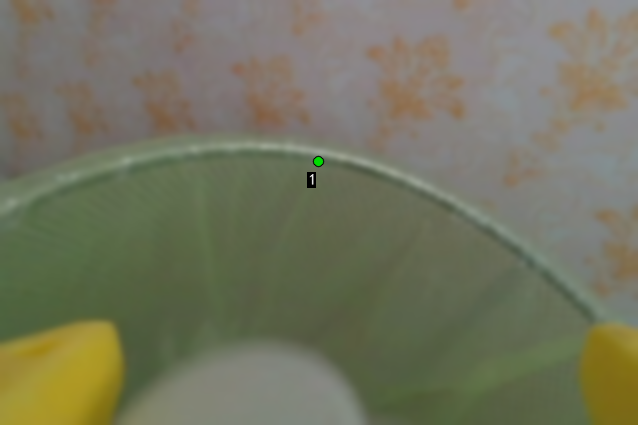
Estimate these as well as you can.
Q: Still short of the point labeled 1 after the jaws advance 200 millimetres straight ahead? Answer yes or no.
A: no
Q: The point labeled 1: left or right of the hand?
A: left
